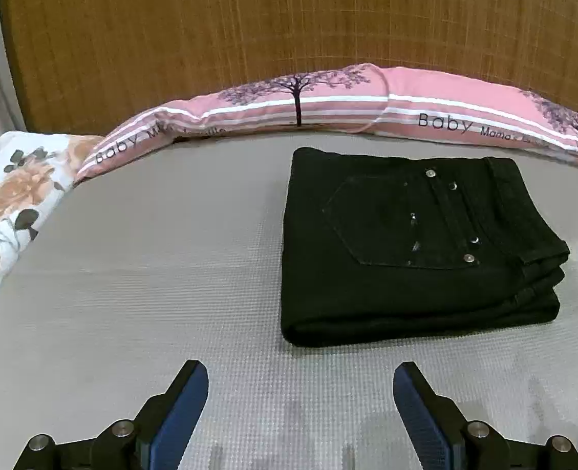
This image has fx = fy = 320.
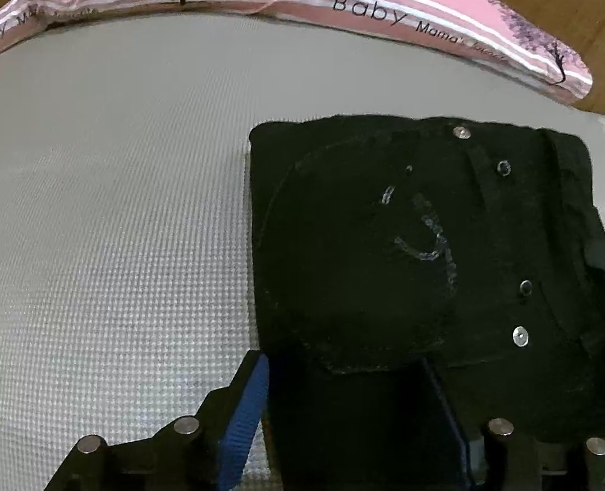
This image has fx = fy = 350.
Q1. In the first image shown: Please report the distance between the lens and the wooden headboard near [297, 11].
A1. around 523 millimeters

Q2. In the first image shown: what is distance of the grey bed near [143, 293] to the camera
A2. around 281 millimeters

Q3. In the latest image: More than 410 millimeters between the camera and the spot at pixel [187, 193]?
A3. no

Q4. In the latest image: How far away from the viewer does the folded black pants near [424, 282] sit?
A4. around 139 millimeters

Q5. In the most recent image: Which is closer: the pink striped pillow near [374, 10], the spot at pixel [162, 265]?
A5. the spot at pixel [162, 265]

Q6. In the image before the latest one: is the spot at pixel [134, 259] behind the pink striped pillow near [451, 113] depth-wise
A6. no

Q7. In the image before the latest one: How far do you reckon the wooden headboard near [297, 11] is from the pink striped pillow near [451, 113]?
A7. around 360 millimeters

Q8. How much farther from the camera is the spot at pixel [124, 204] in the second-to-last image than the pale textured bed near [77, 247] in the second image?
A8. 241 millimeters

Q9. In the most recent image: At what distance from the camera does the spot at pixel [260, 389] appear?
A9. around 105 millimeters

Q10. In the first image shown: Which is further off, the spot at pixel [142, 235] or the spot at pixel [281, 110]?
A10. the spot at pixel [281, 110]

